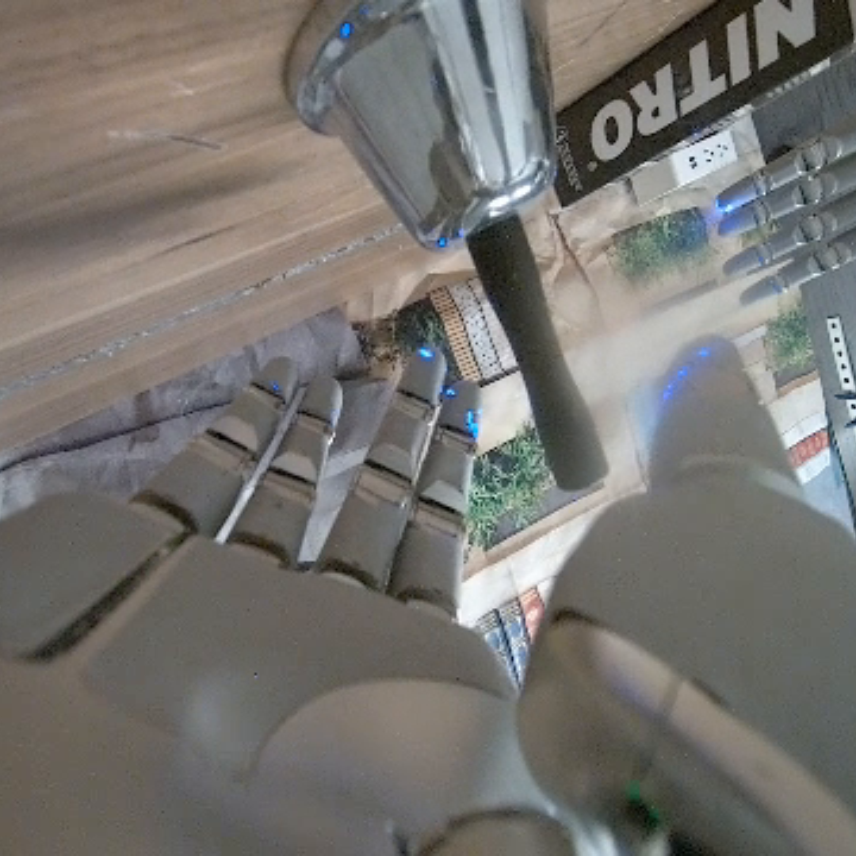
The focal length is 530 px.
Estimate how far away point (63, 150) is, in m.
0.120
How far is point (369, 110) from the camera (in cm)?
12.2
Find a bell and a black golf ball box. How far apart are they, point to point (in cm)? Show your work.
Bell: at (433, 108), depth ≈ 11.7 cm
Black golf ball box: at (707, 74), depth ≈ 23.7 cm
Offset in the image plane ≈ 15.8 cm
Depth offset = 23.7 - 11.7 = 12.0 cm
Total distance = sqrt(offset in the image plane^2 + depth offset^2) = sqrt(15.8^2 + 12.0^2) = 19.8 cm
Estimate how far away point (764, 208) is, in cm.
37.7
